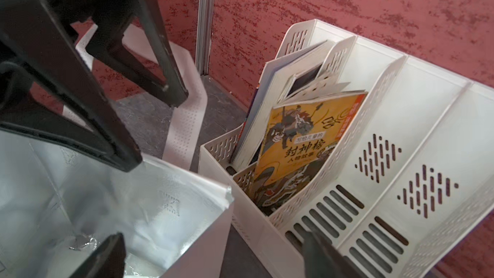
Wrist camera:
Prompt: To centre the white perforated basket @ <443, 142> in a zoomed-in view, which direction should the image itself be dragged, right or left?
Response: Left.

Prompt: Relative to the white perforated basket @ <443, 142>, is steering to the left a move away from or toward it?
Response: Away from.

